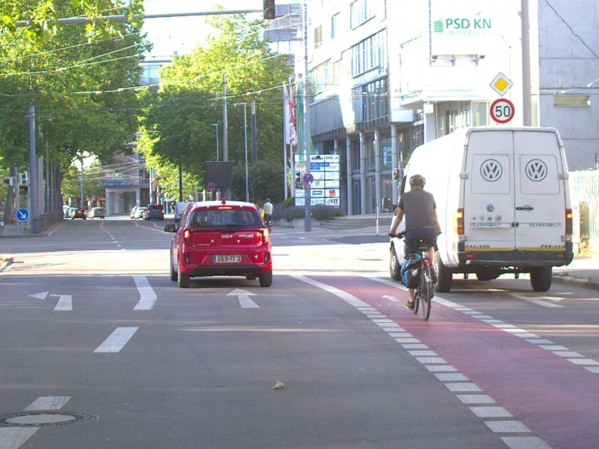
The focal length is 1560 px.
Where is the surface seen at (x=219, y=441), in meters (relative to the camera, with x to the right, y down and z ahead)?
(-0.50, 1.34, 9.73)

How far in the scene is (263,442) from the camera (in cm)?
965

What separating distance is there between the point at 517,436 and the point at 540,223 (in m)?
14.5

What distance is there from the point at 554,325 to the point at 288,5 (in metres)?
17.4

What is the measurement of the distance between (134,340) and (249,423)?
638 centimetres

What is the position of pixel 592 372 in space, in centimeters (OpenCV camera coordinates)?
(253, 127, 1348)

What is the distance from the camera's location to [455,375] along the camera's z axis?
43.0 ft

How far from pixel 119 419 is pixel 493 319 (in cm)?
947

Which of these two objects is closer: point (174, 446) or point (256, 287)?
point (174, 446)

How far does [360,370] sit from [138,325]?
5.54m

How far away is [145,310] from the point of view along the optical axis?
2088cm

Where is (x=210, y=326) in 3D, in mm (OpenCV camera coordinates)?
(-1038, 1179, 18286)

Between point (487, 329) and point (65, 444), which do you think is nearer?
point (65, 444)

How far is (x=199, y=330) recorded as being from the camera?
58.5 feet

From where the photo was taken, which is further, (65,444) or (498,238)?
(498,238)

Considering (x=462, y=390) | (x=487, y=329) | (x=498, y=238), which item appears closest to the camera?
(x=462, y=390)

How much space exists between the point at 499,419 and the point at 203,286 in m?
16.4

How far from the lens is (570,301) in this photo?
2317cm

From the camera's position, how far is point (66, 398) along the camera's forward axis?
11.9 meters

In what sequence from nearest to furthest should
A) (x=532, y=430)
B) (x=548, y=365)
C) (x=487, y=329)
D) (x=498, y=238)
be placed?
1. (x=532, y=430)
2. (x=548, y=365)
3. (x=487, y=329)
4. (x=498, y=238)

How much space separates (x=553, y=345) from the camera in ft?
52.4

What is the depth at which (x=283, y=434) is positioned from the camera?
9.97m

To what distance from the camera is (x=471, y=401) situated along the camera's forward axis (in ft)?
37.6
